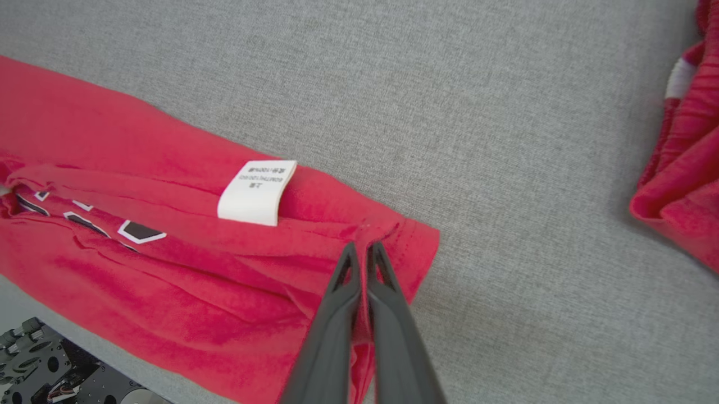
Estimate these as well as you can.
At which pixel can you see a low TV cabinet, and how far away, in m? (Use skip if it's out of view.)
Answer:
skip
Where in the image do you see a white care label, and how far from the camera (in m)? (Use skip if it's out of view.)
Answer:
(256, 191), 0.12 m
Depth of point (443, 327) from the viewer?
Answer:
roughly 0.13 m
